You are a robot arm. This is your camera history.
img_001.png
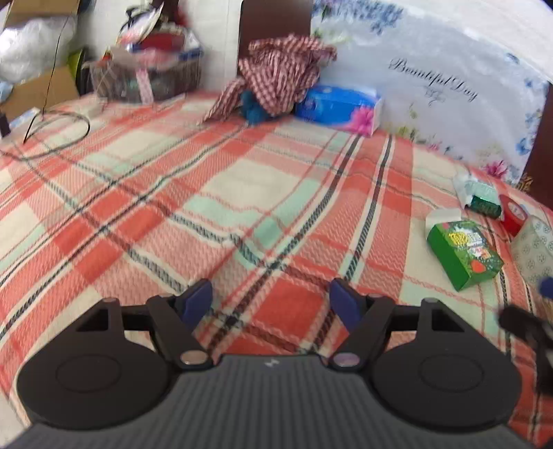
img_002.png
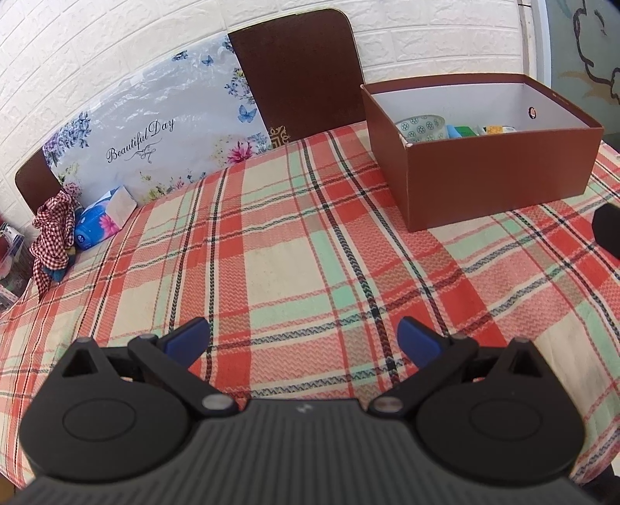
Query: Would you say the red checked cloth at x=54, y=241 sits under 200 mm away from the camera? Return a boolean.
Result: false
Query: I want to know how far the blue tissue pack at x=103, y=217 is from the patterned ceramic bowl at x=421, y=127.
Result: ~581 mm
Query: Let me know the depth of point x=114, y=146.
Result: ~473 mm
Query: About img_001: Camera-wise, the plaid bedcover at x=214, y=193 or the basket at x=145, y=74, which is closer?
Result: the plaid bedcover
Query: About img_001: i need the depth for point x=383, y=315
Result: ~80 mm
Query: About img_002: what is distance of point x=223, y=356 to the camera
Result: ~247 mm
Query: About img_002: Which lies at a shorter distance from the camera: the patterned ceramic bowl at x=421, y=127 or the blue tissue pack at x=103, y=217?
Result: the patterned ceramic bowl
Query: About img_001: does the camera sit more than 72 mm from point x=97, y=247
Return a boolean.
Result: true
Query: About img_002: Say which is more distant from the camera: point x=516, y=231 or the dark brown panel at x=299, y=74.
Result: the dark brown panel at x=299, y=74
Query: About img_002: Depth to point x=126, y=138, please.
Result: ~470 mm
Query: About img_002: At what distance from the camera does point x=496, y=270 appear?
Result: ~226 mm
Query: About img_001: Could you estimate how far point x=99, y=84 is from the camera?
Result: ~480 mm
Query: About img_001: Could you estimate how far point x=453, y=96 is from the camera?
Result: ~334 mm
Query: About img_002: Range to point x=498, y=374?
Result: ~63 mm
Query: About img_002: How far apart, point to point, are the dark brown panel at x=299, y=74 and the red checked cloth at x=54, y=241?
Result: ~578 mm
